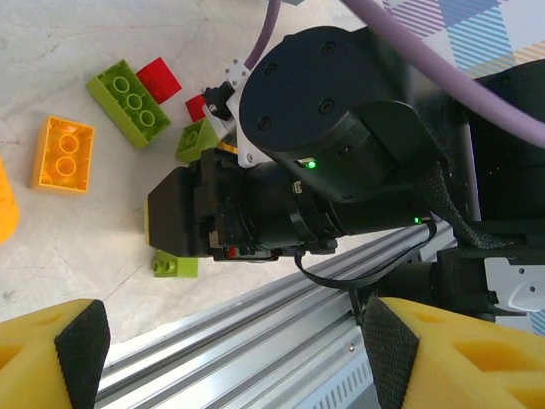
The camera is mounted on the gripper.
Q: Suppose two grippers wait at opposite side edges of the image. Which one, right or left, has the shorter reach to the orange brick near (64, 153)?
A: left
Q: Sorting the image centre and the lime green brick near (128, 103) by x ascending, which comes first, the centre or the object?
A: the object
